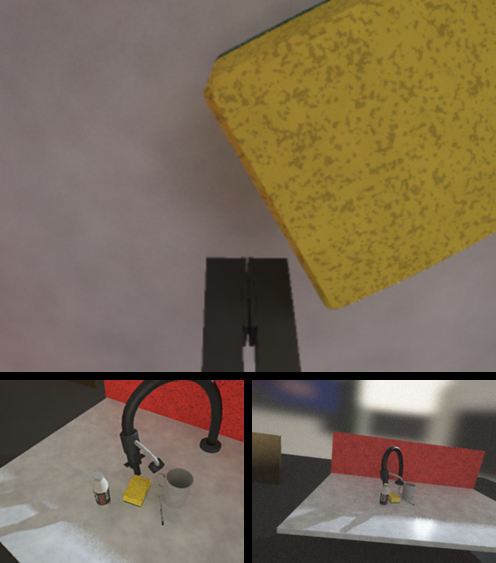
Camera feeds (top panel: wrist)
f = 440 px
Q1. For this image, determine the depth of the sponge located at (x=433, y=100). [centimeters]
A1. 8.7 centimeters.

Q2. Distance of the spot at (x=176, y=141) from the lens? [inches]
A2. 5.1 inches.

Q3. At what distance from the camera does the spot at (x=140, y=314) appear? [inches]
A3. 6.3 inches.

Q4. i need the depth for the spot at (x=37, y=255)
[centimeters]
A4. 14.9 centimeters.

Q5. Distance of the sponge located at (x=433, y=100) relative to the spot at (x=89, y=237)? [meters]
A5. 0.117 meters.

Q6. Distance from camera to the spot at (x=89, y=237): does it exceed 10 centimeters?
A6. Yes.

